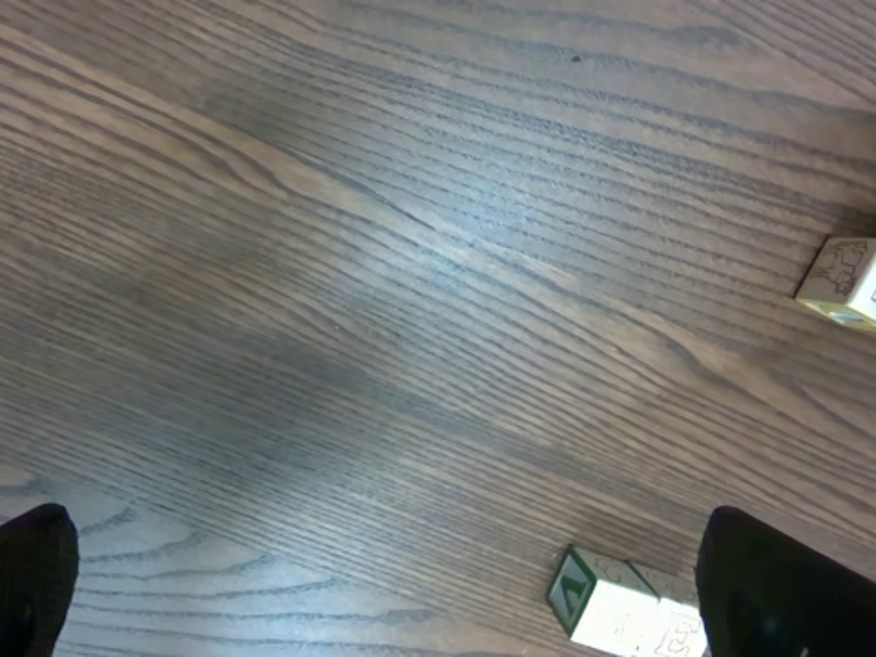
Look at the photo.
Range to the block at (x=869, y=281)?
Answer:
roughly 0.236 m
What left-right shift would put the TCP in line with the block at (x=869, y=281)?
Answer:
0.198 m to the right
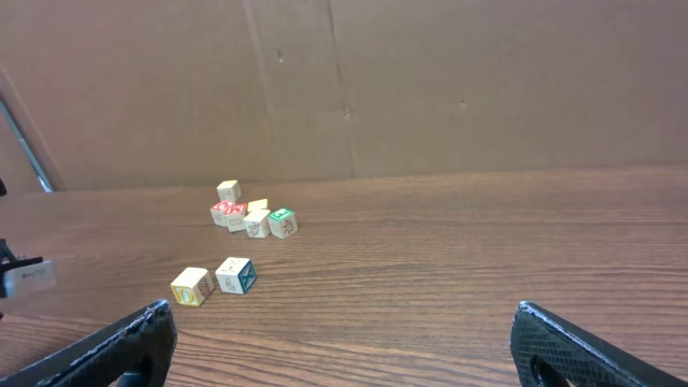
Range to the block at (x=191, y=285)?
Answer:
roughly 0.385 m
What left-right shift would put the TCP in line with the cube at (x=283, y=218)?
Answer:
0.083 m to the left
